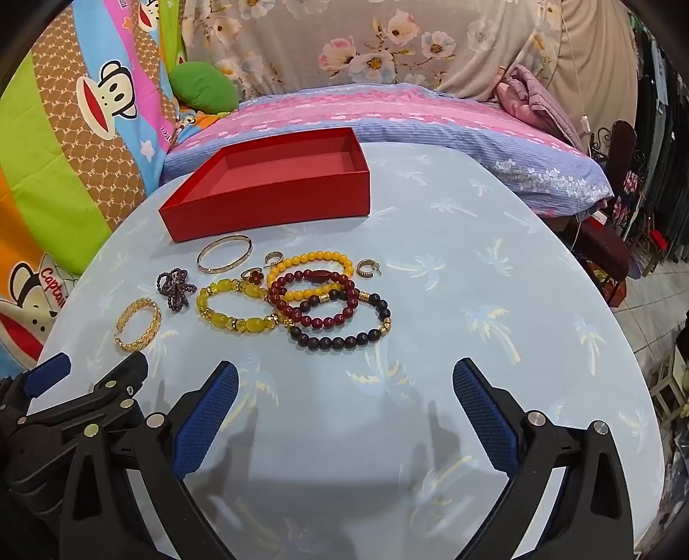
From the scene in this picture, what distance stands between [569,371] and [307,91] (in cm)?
133.2

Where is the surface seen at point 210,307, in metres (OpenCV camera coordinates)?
(-0.114, 0.015, 0.205)

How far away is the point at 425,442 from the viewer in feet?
0.412

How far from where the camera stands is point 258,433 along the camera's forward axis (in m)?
0.134

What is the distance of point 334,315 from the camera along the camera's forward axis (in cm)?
18.3

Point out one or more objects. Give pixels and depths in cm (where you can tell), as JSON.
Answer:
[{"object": "thin gold bangle", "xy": [225, 254]}, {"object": "light blue palm-print cloth", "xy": [474, 302], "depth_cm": 19.0}, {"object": "orange-yellow bead bracelet", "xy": [311, 256]}, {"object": "red bead bracelet", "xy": [319, 304]}, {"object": "dark bead bracelet", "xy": [345, 332]}, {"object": "gold open cuff", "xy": [137, 324], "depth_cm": 19.4}]

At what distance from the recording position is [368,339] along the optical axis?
0.173m

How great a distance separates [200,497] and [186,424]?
0.092 meters

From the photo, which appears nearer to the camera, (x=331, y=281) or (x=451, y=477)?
(x=451, y=477)

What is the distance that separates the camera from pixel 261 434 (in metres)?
0.133

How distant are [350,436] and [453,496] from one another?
2.69 inches

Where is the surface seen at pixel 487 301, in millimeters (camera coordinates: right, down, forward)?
(111, 9, 189)

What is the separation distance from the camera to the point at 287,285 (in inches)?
8.48

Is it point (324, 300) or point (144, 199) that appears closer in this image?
point (324, 300)

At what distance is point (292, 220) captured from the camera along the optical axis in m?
0.273

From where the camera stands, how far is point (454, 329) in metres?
0.175

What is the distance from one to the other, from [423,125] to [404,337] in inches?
20.54

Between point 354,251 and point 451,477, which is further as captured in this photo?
point 354,251
